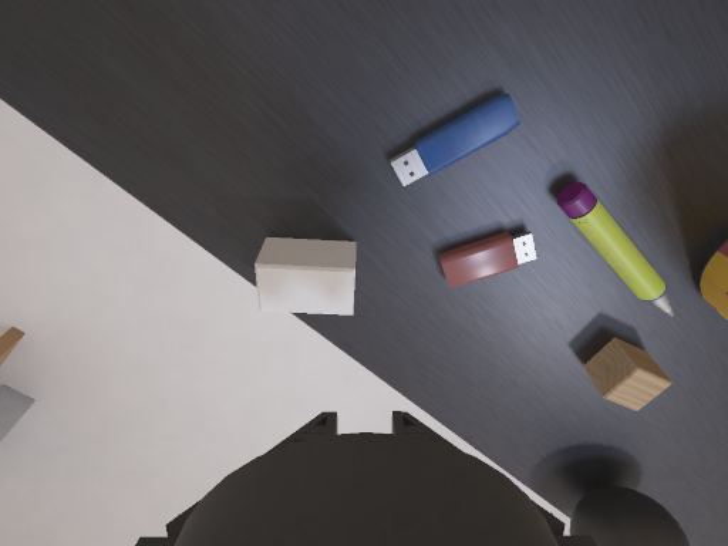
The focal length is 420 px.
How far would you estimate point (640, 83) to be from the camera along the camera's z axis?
160 millimetres

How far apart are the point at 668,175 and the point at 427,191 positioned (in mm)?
104

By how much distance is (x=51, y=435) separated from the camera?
1.54 m

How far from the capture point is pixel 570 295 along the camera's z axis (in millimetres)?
213

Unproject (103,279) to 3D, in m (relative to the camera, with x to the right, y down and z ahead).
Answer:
(-0.735, 0.018, 1.173)

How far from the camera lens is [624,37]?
0.15m

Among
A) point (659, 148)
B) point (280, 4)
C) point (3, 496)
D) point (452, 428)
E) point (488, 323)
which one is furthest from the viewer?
point (3, 496)

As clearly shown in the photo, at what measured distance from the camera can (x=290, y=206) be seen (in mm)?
188

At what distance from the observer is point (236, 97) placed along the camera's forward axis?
16.3 centimetres

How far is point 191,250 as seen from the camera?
1.12 metres

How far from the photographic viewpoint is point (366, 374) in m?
1.37

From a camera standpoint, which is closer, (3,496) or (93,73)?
(93,73)

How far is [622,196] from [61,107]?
23.8 centimetres

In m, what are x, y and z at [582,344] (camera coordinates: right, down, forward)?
(0.121, 0.040, 0.231)

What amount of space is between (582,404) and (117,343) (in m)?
1.39

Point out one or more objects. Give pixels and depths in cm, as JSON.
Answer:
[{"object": "cube", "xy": [626, 374], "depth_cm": 21.1}, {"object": "USB stick", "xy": [457, 140], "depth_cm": 16.4}, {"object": "marker", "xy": [613, 245], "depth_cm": 18.3}, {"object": "plug", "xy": [486, 258], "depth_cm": 19.2}, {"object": "block", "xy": [306, 276], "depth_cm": 17.6}, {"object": "ball", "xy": [624, 519], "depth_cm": 26.1}]

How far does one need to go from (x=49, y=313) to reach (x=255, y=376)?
2.076 feet

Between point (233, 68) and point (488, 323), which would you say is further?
point (488, 323)
